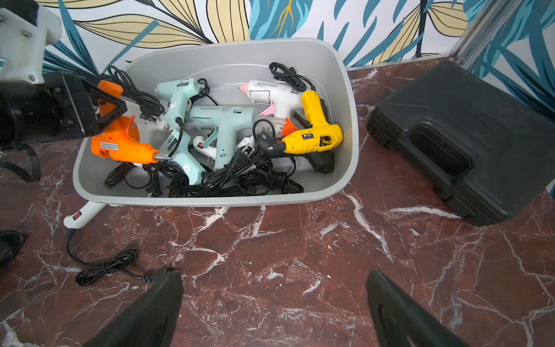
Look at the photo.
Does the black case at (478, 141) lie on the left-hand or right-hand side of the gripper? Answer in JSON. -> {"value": "right"}
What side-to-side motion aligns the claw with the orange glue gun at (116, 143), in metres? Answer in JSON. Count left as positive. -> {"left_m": 0.247}
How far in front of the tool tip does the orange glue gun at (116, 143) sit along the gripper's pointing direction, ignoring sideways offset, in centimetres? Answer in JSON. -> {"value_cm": 22.6}
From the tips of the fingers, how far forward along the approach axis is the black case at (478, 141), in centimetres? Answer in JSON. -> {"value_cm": 22.1}
